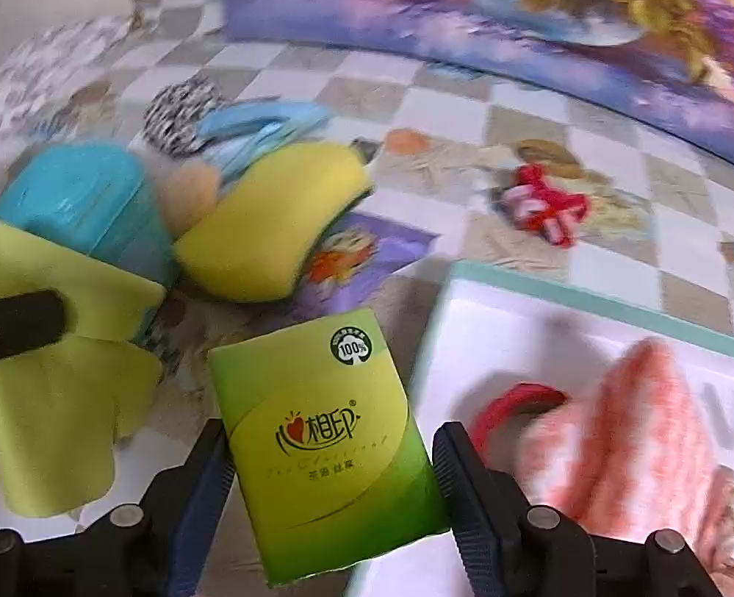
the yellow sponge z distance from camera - 20.3 cm
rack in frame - No
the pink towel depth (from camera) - 13.3 cm
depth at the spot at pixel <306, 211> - 21.1 cm
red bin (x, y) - Not in view
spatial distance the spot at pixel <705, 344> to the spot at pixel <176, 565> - 26.1 cm
